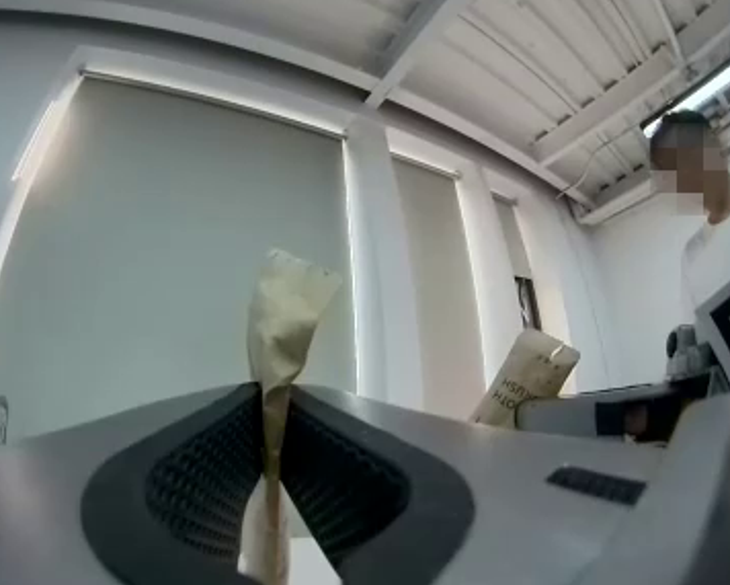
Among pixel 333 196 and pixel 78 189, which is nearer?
pixel 78 189

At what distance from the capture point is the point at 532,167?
104.37 inches

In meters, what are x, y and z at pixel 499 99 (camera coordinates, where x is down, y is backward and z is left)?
(-1.372, -2.088, -1.092)

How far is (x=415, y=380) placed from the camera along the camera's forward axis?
4.985 feet

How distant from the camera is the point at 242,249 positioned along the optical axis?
1.30 metres

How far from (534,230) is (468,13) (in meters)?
1.97

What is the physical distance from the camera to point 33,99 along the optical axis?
65.0 cm

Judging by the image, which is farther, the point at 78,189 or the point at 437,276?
the point at 437,276

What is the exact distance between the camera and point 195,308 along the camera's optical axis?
3.684 ft

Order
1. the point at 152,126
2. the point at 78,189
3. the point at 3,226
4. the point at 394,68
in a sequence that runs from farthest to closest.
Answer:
the point at 394,68, the point at 152,126, the point at 78,189, the point at 3,226

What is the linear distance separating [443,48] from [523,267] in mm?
1886

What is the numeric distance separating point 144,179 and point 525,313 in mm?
2841

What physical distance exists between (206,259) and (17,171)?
0.89m

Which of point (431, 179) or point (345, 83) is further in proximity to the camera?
point (431, 179)

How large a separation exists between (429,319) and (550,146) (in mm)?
1989

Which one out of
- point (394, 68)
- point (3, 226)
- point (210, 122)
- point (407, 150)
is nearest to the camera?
point (3, 226)

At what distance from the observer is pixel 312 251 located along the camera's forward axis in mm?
1526

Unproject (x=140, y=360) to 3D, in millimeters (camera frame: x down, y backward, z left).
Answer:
(290, -958, 807)

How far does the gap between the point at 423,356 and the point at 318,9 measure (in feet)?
6.57

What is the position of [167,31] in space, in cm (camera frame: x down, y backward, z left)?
(-140.2, -105.5, 98.3)

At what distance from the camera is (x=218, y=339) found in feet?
3.81

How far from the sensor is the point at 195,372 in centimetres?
108.3

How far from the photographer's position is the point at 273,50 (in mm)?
1253
